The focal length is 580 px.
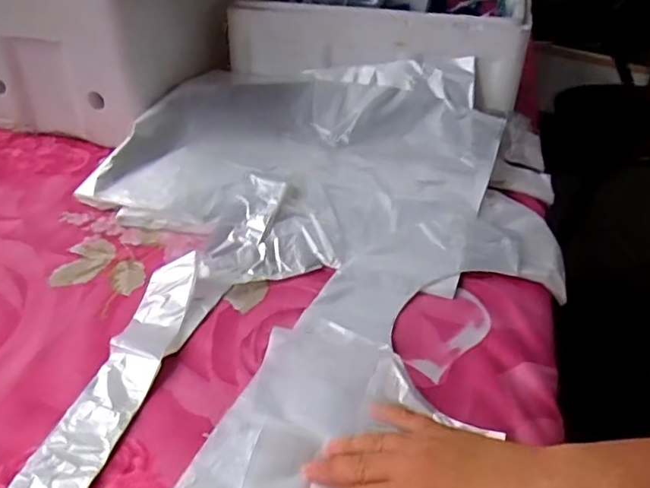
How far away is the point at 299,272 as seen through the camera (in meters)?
0.556

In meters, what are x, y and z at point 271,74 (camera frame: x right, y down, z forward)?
(-0.072, -0.229, 0.780)

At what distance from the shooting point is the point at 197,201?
0.606 m

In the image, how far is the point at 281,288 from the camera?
0.538 metres

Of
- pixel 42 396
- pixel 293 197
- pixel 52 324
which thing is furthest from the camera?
pixel 293 197

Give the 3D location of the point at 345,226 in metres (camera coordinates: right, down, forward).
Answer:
(0.021, -0.017, 0.589)

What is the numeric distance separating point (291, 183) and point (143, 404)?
11.33 inches

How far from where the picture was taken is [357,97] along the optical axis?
75.1cm

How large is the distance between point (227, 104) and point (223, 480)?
0.455 m

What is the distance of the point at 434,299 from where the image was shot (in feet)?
1.749

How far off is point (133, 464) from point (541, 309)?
367 mm

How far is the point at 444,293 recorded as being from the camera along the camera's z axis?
0.542 m

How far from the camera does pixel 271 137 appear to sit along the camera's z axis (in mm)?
698

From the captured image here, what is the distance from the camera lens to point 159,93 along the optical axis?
804 mm

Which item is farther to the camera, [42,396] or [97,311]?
[97,311]

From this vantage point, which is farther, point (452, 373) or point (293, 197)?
point (293, 197)

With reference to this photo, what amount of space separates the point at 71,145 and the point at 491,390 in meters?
0.605

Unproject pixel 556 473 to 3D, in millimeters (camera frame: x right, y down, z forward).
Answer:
(120, 119, 311)

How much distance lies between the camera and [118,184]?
630 mm

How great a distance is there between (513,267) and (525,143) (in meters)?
0.238

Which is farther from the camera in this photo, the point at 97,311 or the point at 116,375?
the point at 97,311

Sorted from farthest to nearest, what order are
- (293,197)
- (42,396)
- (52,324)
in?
(293,197), (52,324), (42,396)

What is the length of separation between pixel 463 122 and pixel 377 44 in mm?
148
